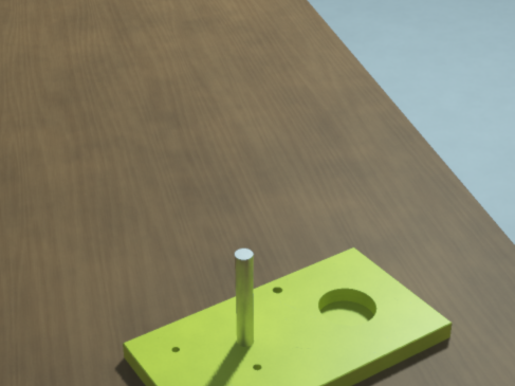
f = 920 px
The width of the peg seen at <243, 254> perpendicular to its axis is 9 millimetres.
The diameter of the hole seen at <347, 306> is 30 millimetres.
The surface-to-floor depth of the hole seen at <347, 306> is 9 millimetres.
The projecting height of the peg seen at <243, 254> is 54 millimetres.
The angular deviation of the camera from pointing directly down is 57°.
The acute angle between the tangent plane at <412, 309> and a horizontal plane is 0°.
